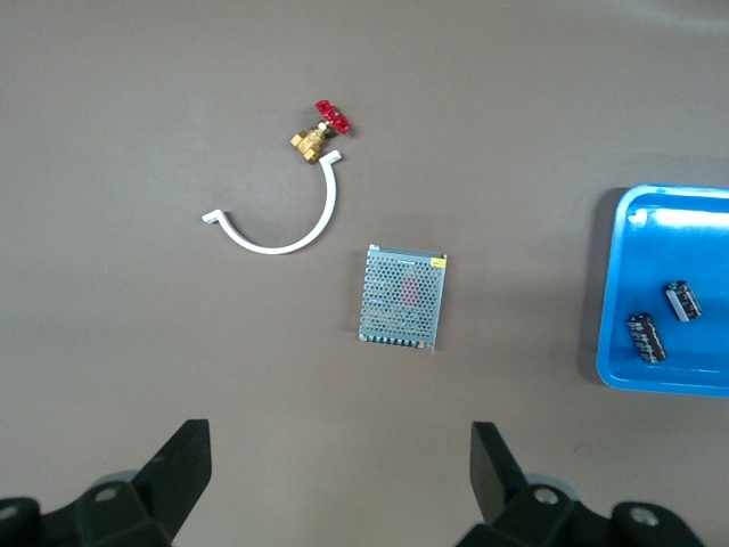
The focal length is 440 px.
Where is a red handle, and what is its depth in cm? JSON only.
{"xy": [333, 116], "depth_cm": 53.8}
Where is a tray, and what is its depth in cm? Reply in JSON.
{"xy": [672, 228], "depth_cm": 57.1}
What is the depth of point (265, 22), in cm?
56.8
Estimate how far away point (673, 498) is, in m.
0.616
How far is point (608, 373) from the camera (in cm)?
56.7
